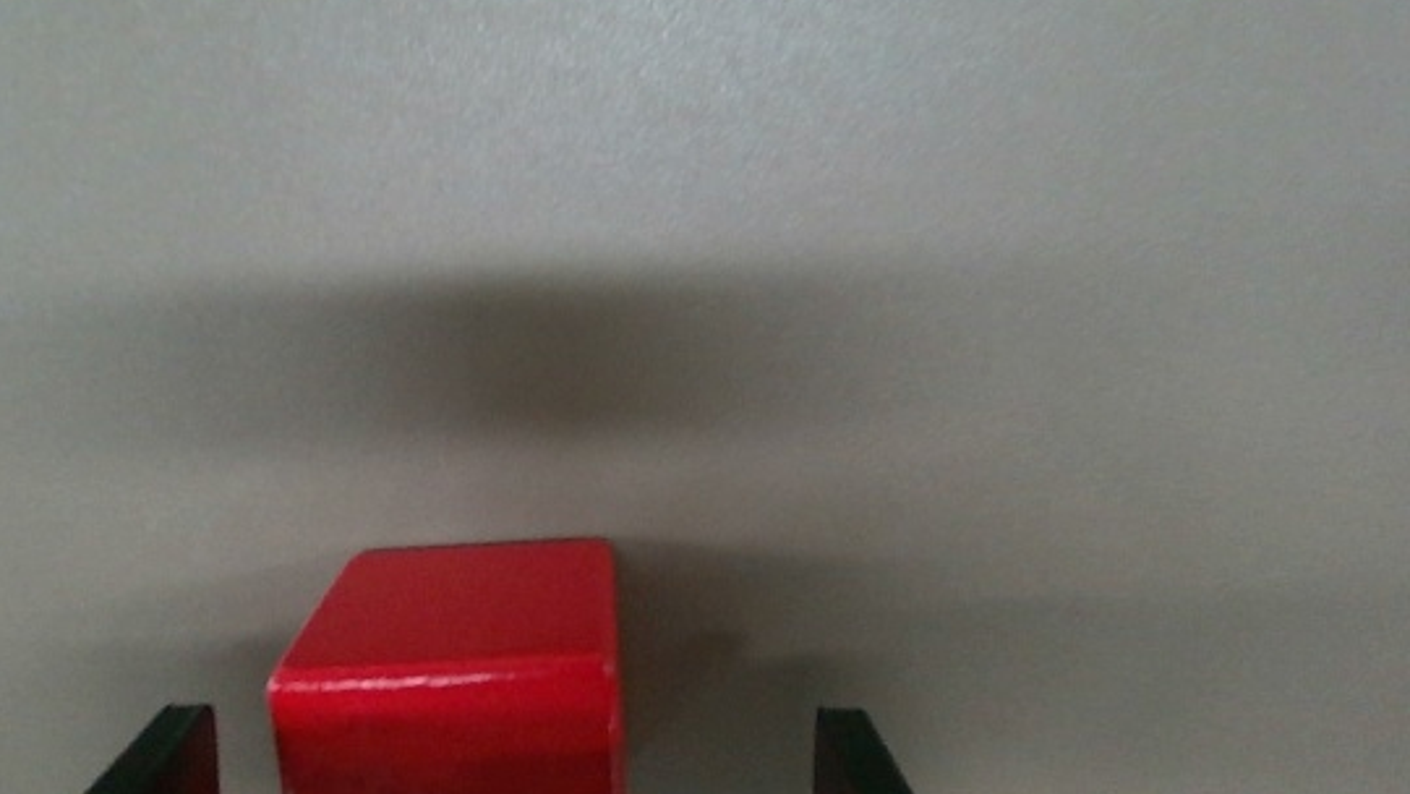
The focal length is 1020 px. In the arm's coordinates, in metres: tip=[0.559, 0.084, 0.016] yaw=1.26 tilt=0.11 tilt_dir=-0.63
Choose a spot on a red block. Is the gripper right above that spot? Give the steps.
Red block: pixel (450, 750)
Going straight down, the gripper lands at: (519, 731)
Error right in the image ≈ -0.005 m
Error up in the image ≈ 0.018 m
Image right, in the arm's axes = (cos(yaw), sin(yaw)) = (cos(1.26), sin(1.26)) = (0.306, 0.952)
Image up, in the arm's axes = (-sin(yaw), cos(yaw)) = (-0.952, 0.306)
Move = error right × image right + error up × image up = -0.005 × (0.306, 0.952) + 0.018 × (-0.952, 0.306) = (-0.019, 0.001) m
Target = tip + move = (0.559, 0.084) + (-0.019, 0.001) = (0.540, 0.085) m
Length of the move = √((-0.019)² + 0.001²) = 0.019 m
Lined up (within 0.02 m)? 0.019 < 0.02, so yes
